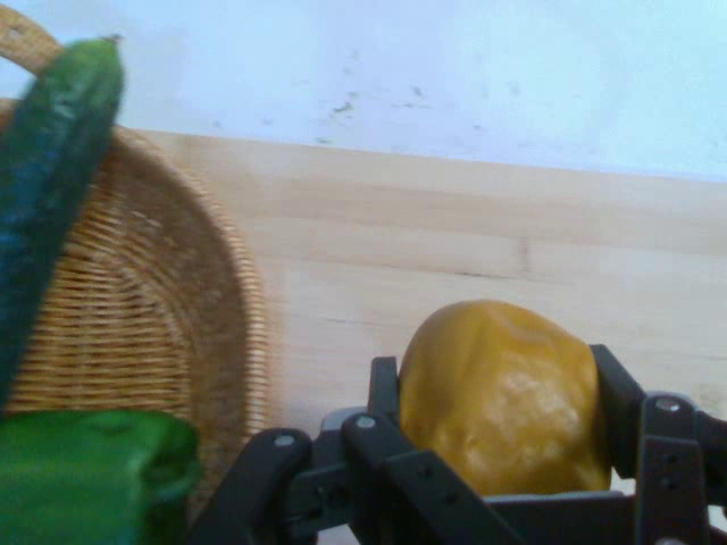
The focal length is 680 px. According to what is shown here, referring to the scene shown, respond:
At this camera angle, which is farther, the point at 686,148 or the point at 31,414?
the point at 686,148

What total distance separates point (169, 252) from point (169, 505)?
0.118m

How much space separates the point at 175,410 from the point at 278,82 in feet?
0.644

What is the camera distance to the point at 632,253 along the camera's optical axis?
0.370m

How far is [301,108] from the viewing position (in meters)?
0.394

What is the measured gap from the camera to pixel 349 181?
1.239ft

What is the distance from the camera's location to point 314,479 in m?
0.128

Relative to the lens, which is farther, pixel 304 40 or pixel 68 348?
pixel 304 40

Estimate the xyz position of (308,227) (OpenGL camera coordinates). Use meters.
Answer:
(-0.030, 0.024, -0.367)

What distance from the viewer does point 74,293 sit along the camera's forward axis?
33.3 centimetres

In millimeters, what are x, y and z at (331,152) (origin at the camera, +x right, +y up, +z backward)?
(-19, 67, -383)

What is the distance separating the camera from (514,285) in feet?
1.183

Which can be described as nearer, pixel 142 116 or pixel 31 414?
pixel 31 414

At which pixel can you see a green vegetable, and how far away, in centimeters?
[91, 472], 26.1 centimeters

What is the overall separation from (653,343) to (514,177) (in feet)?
0.373

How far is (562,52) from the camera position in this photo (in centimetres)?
41.4

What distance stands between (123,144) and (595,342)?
249 millimetres

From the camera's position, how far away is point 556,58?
0.412 m

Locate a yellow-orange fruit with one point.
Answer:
(506, 396)
